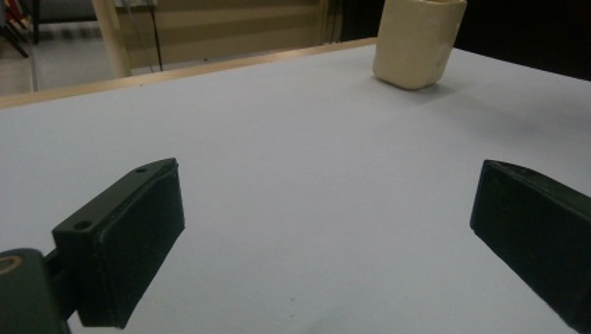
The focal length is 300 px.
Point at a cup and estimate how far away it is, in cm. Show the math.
Pixel: (418, 42)
Edge pixels: (378, 32), (451, 48)
Apparent span = √((451 - 378)² + (48 - 32)²) = 75 px
Physical span ≈ 10.0 cm
Depth = focal length × physical span / apparent span = 300 × 10.0 / 75 = 40.0 cm
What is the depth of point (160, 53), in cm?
146.2
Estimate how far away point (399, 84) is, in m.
0.420
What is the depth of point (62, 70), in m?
2.237
